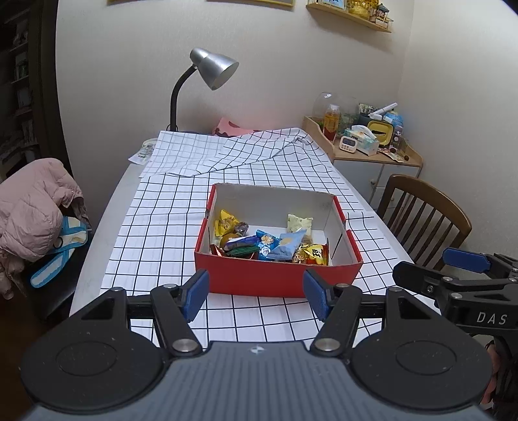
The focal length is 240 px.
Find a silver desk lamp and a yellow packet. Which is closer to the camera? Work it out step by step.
Silver desk lamp: pixel (216, 69), depth ≈ 70.2 cm
Yellow packet: pixel (223, 225), depth ≈ 54.1 cm
Compare the depths: 54.1 < 70.2
Closer to the camera: yellow packet
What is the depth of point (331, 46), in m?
0.944
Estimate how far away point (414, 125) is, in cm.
109.3
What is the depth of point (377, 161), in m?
1.006
